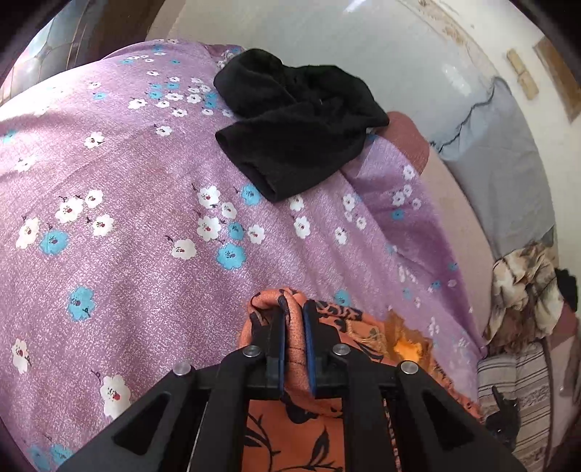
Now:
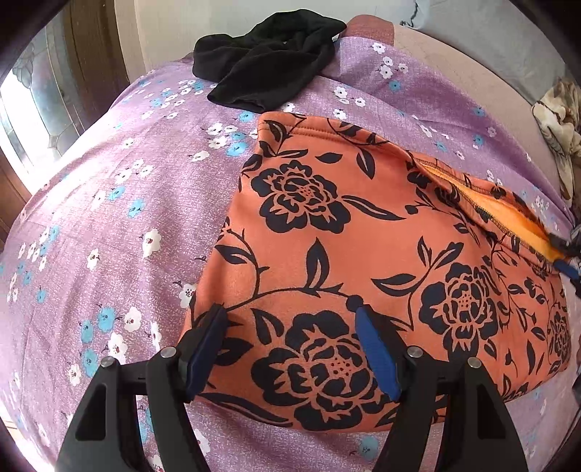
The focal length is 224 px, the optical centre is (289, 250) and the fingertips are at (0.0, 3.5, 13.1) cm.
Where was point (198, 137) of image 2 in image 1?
[186, 203]
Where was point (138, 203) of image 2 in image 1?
[85, 296]
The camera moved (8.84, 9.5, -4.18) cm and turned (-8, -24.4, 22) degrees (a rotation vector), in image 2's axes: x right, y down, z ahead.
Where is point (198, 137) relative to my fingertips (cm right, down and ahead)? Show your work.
Match in image 1: (186, 203)
Lens distortion: too large to triangulate
Depth by eye ≈ 23.5 cm
Right of the camera ≈ -11.3 cm
Down from the camera ≈ -14.0 cm
From the fingertips = (right, down, depth) - fingertips = (-11.3, -14.0, 23.5) - (0.0, 3.5, 13.1) = (-11.3, -17.5, 10.4) cm
If I closed now, would that point be between the fingertips? no
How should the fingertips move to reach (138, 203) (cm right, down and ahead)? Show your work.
Match in image 1: (85, 296)
Lens distortion: large, but it mostly cancels out here
Corrected for the turn = (85, 296) rotated by (8, 24.4, -22) degrees = (236, 298)
Disparity in x = 236 - 138 = 98 px
Pixels from centre = 236 - 289 = -53 px
Depth = (focal length × move right - pixels from centre × move ahead) / disparity = (224 × 8.84 - (-53) × (-4.18)) / 98 = (1980.16 - 221.54) / 98 = 1758.62 / 98 = 17.9 cm
Right of the camera ≈ -14.8 cm
Down from the camera ≈ -4.6 cm
From the fingertips = (right, down, depth) - fingertips = (-14.8, -4.6, 17.9) - (0.0, 3.5, 13.1) = (-14.8, -8.1, 4.8) cm
If I closed now, would that point be between the fingertips? no
